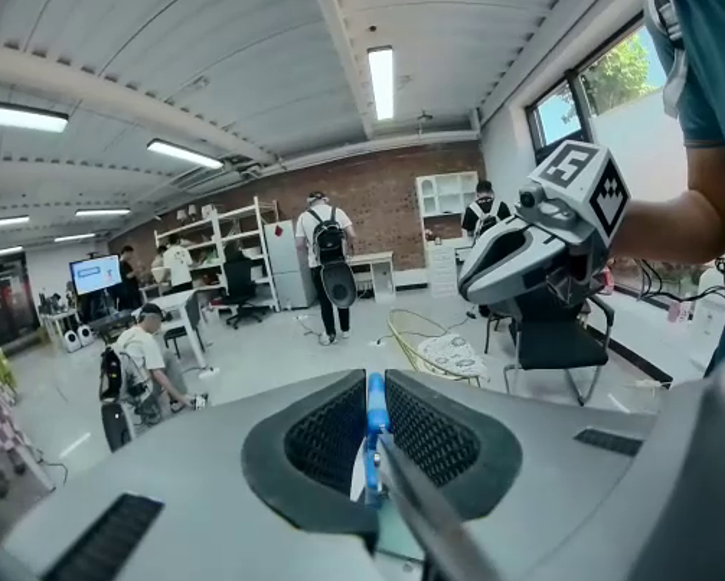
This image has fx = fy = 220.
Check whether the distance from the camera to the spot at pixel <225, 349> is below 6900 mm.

Yes.

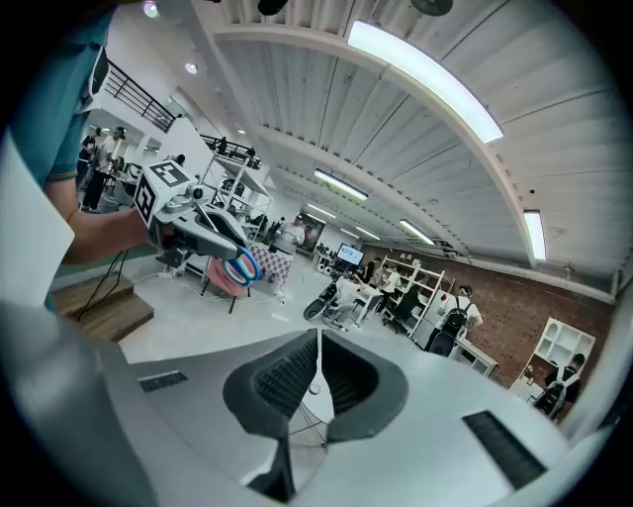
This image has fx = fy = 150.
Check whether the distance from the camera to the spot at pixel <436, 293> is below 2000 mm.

No.

